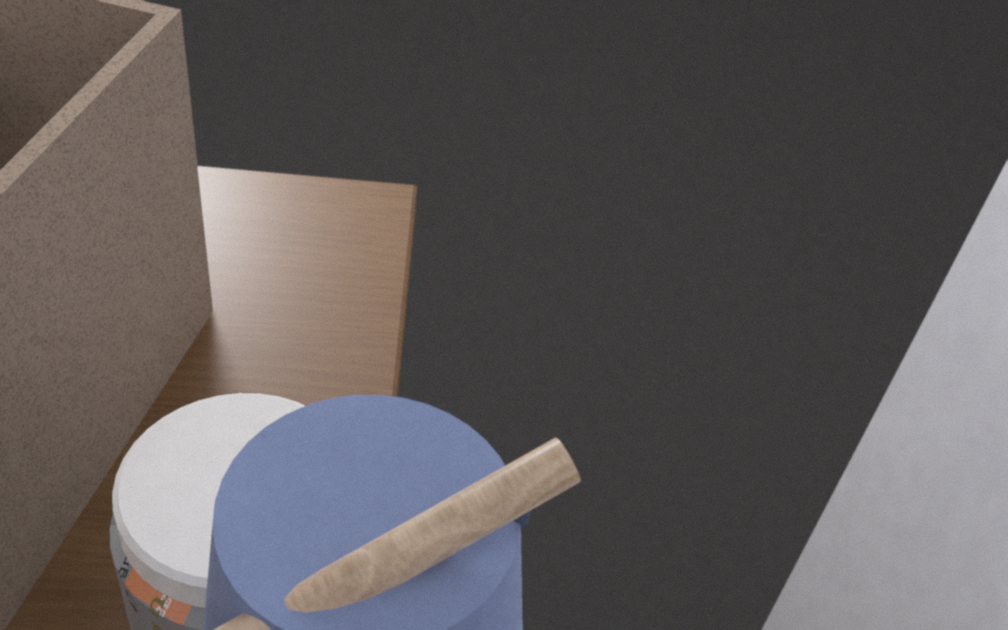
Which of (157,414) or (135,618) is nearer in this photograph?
(135,618)

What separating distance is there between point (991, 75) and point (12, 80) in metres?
2.31

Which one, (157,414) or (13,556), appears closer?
(13,556)

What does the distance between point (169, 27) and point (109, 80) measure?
0.151 feet

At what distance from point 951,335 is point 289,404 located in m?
0.50

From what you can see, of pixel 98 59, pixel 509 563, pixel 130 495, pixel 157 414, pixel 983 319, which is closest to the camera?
pixel 509 563

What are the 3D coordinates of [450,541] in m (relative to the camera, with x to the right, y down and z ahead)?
(-0.009, 0.040, 0.193)

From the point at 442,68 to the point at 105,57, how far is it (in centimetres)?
174.3

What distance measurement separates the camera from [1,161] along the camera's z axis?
0.52m

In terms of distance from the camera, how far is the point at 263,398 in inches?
14.24

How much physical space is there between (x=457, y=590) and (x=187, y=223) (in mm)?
350

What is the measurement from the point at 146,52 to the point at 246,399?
6.07 inches

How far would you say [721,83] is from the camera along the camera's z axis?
87.99 inches

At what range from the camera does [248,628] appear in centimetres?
18.8

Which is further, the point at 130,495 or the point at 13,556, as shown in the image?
the point at 13,556

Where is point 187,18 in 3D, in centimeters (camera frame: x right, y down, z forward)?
(-62.7, -58.8, 219.7)

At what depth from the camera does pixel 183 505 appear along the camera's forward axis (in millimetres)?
329

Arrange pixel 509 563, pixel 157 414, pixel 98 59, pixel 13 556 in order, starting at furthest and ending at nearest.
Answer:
pixel 157 414 → pixel 98 59 → pixel 13 556 → pixel 509 563

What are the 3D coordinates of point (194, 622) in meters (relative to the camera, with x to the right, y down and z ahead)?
(-0.090, 0.090, 0.323)

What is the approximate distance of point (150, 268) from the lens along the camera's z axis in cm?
47.8

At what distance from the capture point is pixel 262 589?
0.19 metres

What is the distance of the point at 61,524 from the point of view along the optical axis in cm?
45.6

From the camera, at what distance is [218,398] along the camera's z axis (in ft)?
1.18
